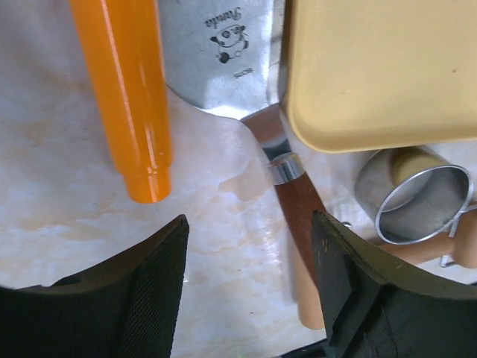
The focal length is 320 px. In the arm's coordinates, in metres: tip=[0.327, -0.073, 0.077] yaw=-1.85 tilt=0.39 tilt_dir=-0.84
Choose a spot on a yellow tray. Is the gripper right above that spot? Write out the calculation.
Yellow tray: at (423, 71)
Spot straight below the gripper: (233, 158)
Offset right in the image ~ 0.118 m
Offset up in the image ~ 0.049 m
Image right, in the arm's axes = (cos(yaw), sin(yaw)) = (cos(-1.85), sin(-1.85)) = (-0.276, -0.961)
Image up, in the arm's axes = (-sin(yaw), cos(yaw)) = (0.961, -0.276)
Move = offset right * image right + offset up * image up = 0.118 * (-0.276, -0.961) + 0.049 * (0.961, -0.276) = (0.015, -0.127) m
Target = tip + move = (0.327, -0.073) + (0.015, -0.127) = (0.342, -0.200) m
Length of the move = sqrt(0.015**2 + (-0.127)**2) = 0.128 m
Lined up (within 0.02 m)? 0.128 >= 0.02, so no
